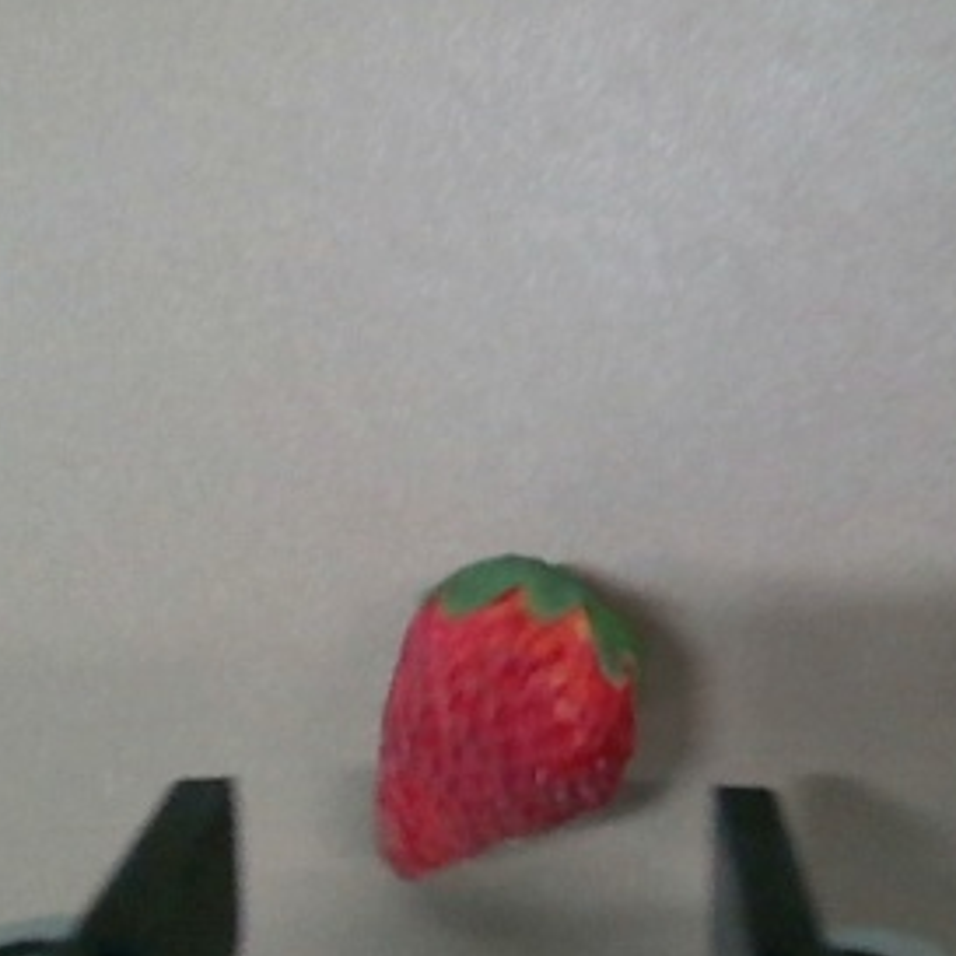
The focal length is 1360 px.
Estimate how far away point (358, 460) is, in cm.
18.8
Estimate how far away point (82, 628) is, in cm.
20.0
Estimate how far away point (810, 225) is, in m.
0.17
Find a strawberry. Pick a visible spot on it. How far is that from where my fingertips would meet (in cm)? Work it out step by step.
Where the fingertips would meet: pixel (479, 852), depth ≈ 16.4 cm
Strawberry: pixel (509, 723), depth ≈ 16.4 cm
Ahead = object depth - fingertip depth = 16.4 - 16.4 = 0.0 cm
Right of the fingertips ≈ 0.4 cm
Down from the fingertips ≈ -1.6 cm
Total distance = √(ahead² + right² + down²) = √(0.0² + 0.4² + (-1.6)²) = 1.6 cm
